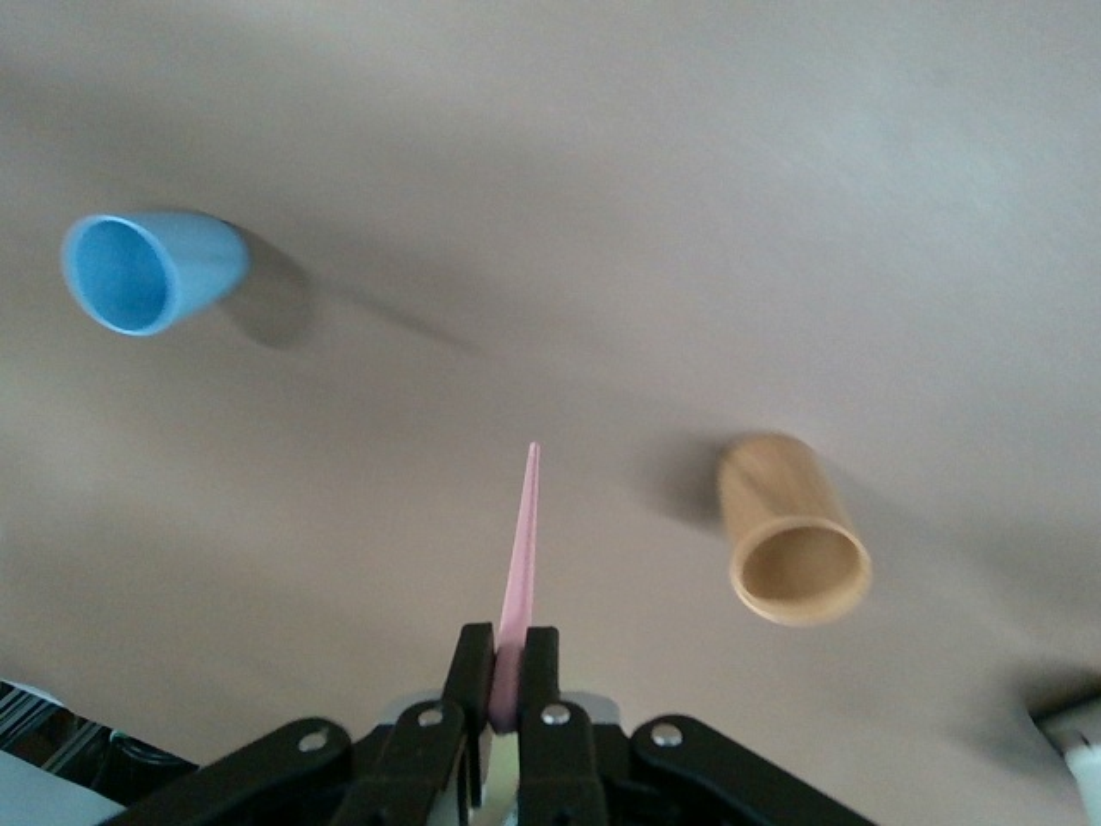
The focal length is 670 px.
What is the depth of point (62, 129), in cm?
50.7
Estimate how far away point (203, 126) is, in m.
0.488
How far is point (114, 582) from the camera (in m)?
0.690
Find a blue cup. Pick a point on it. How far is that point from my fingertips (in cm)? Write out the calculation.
Where the fingertips would meet: at (510, 658), depth ≈ 16.4 cm
Blue cup: at (143, 271), depth ≈ 48.9 cm
Ahead = object depth - fingertip depth = 48.9 - 16.4 = 32.5 cm
Right of the fingertips ≈ -29.3 cm
Down from the fingertips ≈ -16.7 cm
Straight-line distance = √(ahead² + right² + down²) = √(32.5² + (-29.3)² + (-16.7)²) = 46.8 cm
